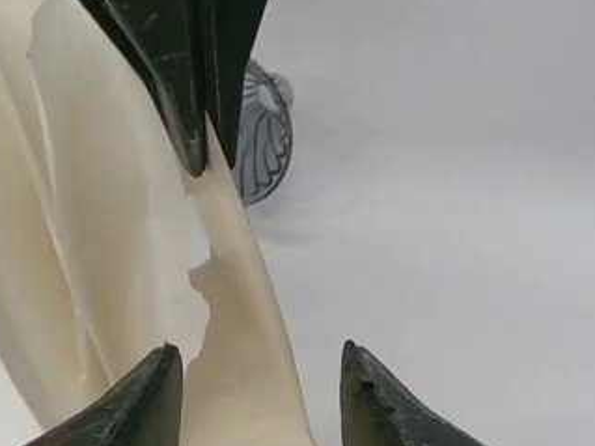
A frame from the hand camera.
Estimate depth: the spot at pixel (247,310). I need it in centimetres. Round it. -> 19cm
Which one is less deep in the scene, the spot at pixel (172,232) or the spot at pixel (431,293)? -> The spot at pixel (172,232)
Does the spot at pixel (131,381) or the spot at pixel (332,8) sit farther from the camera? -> The spot at pixel (332,8)
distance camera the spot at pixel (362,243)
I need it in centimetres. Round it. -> 52cm
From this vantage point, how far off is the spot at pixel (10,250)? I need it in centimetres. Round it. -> 19cm
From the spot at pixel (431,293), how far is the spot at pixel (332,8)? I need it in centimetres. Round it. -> 25cm
